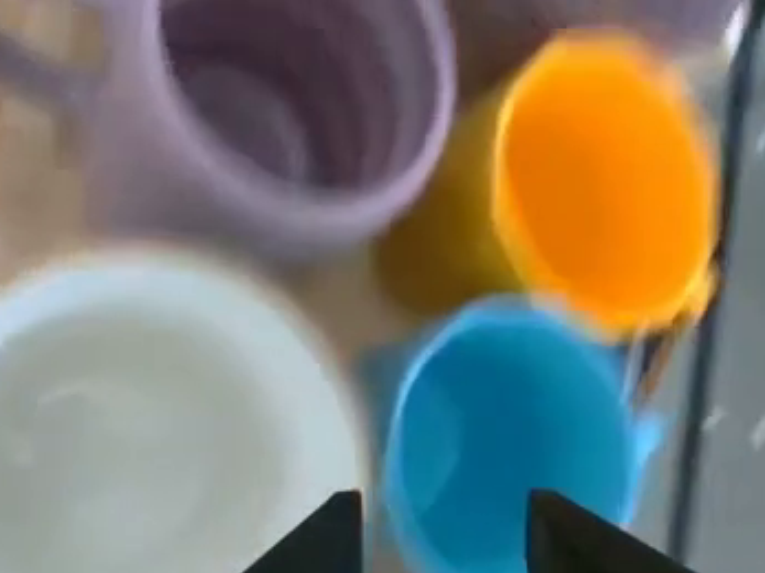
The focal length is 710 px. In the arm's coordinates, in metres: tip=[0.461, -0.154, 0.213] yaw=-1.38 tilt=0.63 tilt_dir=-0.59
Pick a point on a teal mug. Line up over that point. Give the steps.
Teal mug: at (115, 479)
Going straight down, the gripper lands at: (196, 473)
Error right in the picture: about -0.028 m
Error up in the picture: about -0.002 m
Picture right, in the arm's axes = (cos(yaw), sin(yaw)) = (cos(-1.38), sin(-1.38)) = (0.190, -0.982)
Picture up, in the arm's axes = (-sin(yaw), cos(yaw)) = (0.982, 0.190)
Move = error right * picture right + error up * picture up = -0.028 * (0.190, -0.982) + (-0.002) * (0.982, 0.190) = (-0.007, 0.027) m
Goal = tip + move = (0.461, -0.154) + (-0.007, 0.027) = (0.454, -0.127) m
Length of the move = sqrt((-0.007)^2 + 0.027^2) = 0.028 m
Already lined up (within 0.02 m)? 0.028 >= 0.02, so no
